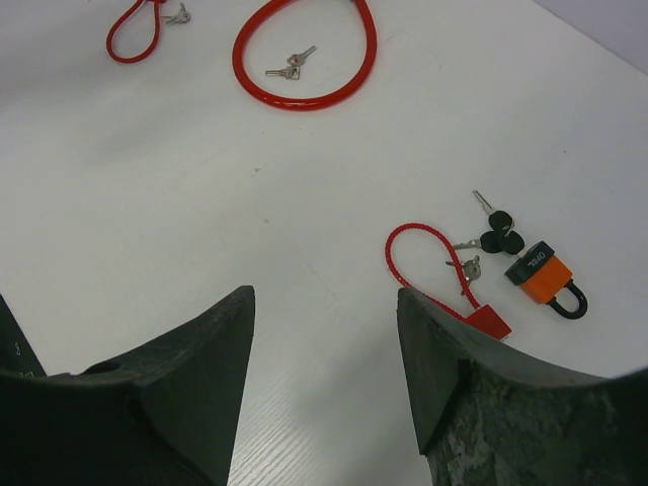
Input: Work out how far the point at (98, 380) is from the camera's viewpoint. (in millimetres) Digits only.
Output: 61
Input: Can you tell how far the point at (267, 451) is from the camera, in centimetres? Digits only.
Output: 32.0
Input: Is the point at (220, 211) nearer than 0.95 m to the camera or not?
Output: yep
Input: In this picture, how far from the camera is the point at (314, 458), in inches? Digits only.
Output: 12.5
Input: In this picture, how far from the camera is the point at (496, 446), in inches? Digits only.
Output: 2.5
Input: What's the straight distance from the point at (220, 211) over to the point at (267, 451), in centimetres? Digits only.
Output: 22.6
